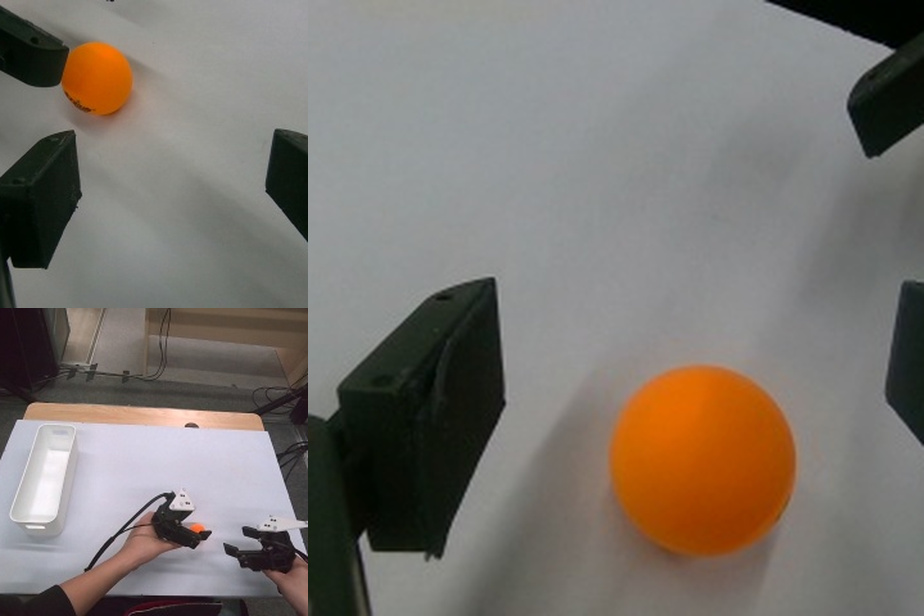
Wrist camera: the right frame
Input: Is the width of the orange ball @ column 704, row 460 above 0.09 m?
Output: No.
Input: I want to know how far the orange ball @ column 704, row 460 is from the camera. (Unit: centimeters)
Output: 10.6 cm or so.
